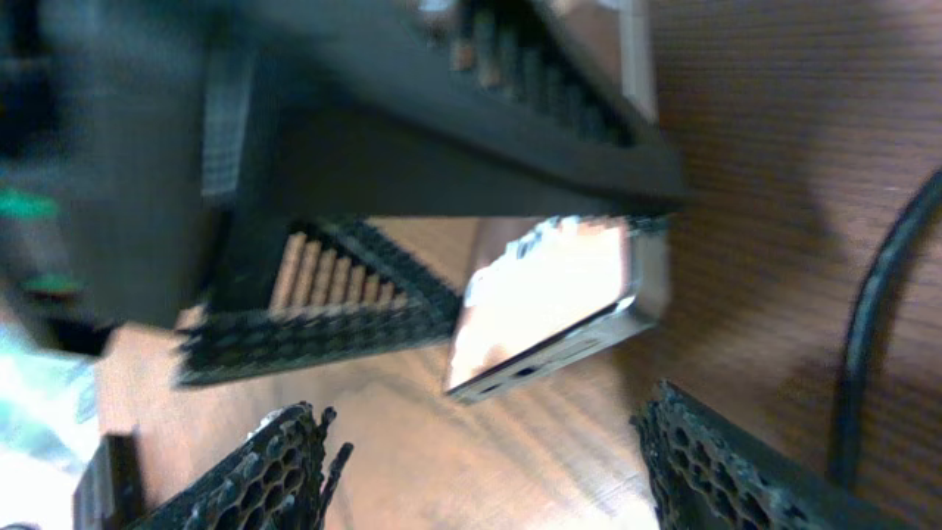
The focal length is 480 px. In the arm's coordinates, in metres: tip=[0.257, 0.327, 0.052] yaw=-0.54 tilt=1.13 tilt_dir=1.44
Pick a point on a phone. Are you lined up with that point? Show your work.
Phone: pixel (567, 292)
Where the gripper would land if it went straight down: (607, 473)
Offset right in the image ≈ 0.022 m, after correcting for the viewing angle (in raw pixels, the point is left of the landing spot)
Offset up in the image ≈ 0.027 m
Image right, in the arm's axes = (cos(yaw), sin(yaw)) = (cos(-0.54), sin(-0.54)) = (0.858, -0.514)
Image up, in the arm's axes = (-sin(yaw), cos(yaw)) = (0.514, 0.858)
Move = offset right × image right + offset up × image up = 0.022 × (0.858, -0.514) + 0.027 × (0.514, 0.858) = (0.033, 0.012) m
Goal = tip + move = (0.257, 0.327) + (0.033, 0.012) = (0.290, 0.339) m
Length of the move = √(0.033² + 0.012²) = 0.035 m
Lined up (within 0.02 m)? 0.035 ≥ 0.02, so no
